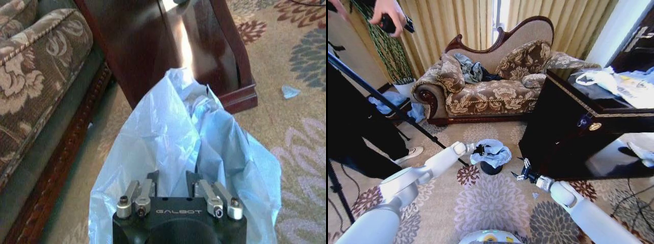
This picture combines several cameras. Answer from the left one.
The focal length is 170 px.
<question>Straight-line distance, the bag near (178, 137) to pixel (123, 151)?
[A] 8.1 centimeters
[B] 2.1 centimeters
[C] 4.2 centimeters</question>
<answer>[A]</answer>
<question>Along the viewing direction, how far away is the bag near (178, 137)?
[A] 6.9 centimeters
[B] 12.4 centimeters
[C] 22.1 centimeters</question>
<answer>[C]</answer>
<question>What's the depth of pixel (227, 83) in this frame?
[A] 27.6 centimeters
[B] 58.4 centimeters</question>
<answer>[B]</answer>
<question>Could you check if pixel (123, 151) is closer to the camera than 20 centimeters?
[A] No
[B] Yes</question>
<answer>[A]</answer>
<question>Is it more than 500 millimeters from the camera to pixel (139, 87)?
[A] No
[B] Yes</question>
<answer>[B]</answer>
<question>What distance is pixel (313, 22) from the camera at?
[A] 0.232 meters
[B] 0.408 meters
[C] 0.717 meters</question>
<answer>[C]</answer>
